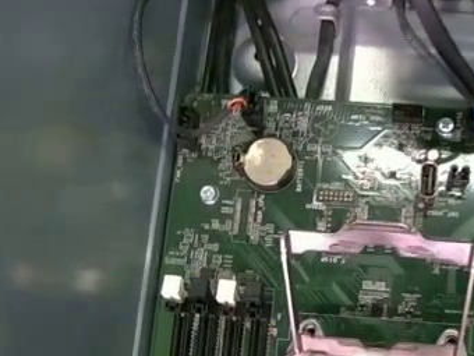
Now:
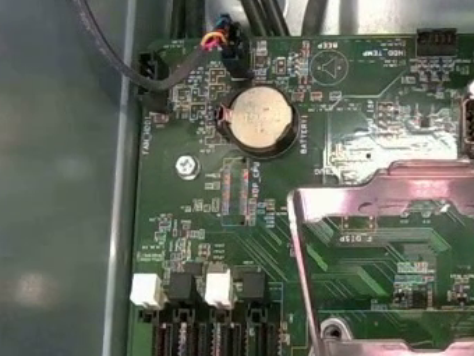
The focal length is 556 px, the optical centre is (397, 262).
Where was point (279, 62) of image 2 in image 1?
[286, 117]
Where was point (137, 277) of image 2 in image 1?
[167, 277]
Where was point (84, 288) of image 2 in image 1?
[127, 282]
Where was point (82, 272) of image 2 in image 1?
[127, 271]
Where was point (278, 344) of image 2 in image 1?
[267, 335]
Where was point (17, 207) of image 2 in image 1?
[91, 225]
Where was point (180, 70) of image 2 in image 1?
[209, 122]
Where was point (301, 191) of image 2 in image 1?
[291, 233]
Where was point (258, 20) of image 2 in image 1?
[272, 79]
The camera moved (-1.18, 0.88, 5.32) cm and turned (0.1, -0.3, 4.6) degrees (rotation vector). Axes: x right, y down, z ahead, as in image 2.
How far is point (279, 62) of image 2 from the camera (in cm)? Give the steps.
In image 1: (286, 117)
Lens distortion: small
Without the rotation = (286, 117) rotated by (-0.1, 0.3, -4.6) degrees = (278, 127)
Disparity in y = 127 - 62 = 65 px
Pixels from centre = 127 - 262 = -135 px
Depth = (focal length * move down - pixels from centre * move ahead) / disparity = (556 * 0.88 - (-135) * 5.32) / 65 = (489.28 - (-718.2)) / 65 = 1207.48 / 65 = 18.6 cm
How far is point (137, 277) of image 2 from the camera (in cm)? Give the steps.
In image 1: (167, 277)
Lens distortion: small
Without the rotation = (167, 277) rotated by (-0.1, 0.3, -4.6) degrees = (172, 296)
Disparity in x = 172 - 137 = 35 px
Pixels from centre = 172 - 397 = -225 px
Depth = (focal length * move right - pixels from centre * move ahead) / disparity = (556 * (-1.18) - (-225) * 5.32) / 35 = (-656.08 - (-1197)) / 35 = 540.92 / 35 = 15.5 cm
